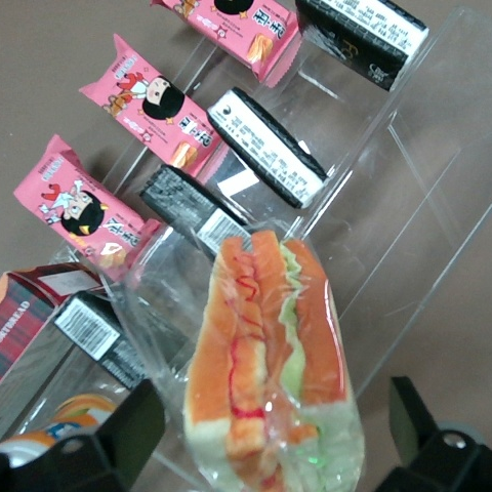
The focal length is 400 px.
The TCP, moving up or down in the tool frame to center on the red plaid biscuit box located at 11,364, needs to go 3 centimetres down.
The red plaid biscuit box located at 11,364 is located 20 centimetres from the end effector's fingertips.
